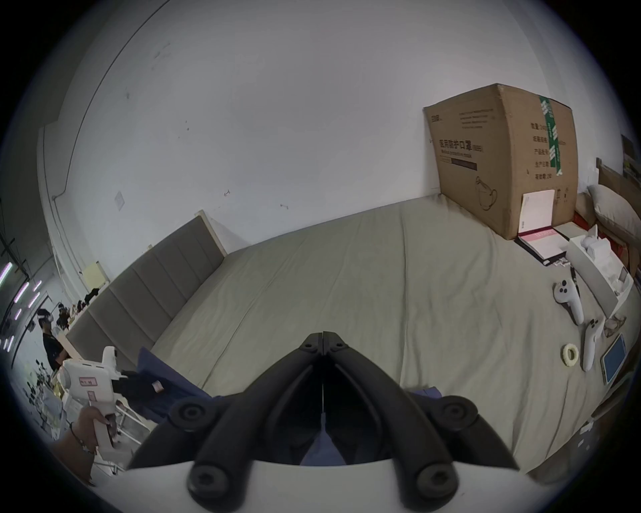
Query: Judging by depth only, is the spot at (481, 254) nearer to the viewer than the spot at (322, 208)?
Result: yes
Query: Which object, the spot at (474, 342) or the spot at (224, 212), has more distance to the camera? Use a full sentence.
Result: Between the spot at (474, 342) and the spot at (224, 212), the one lying at greater depth is the spot at (224, 212).
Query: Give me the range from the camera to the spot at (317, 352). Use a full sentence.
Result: Along the camera's viewing axis, the spot at (317, 352) is 8.8 centimetres out.
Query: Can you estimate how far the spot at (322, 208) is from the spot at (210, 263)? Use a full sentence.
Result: As the crow flies, the spot at (210, 263) to the spot at (322, 208) is 81.1 centimetres.
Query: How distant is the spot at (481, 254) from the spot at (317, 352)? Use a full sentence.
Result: As the crow flies, the spot at (317, 352) to the spot at (481, 254) is 59.3 centimetres.
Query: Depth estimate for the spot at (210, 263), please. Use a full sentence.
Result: The spot at (210, 263) is at a depth of 112.5 centimetres.
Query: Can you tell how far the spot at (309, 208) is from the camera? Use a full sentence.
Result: The distance between the lens and the spot at (309, 208) is 109.5 centimetres.
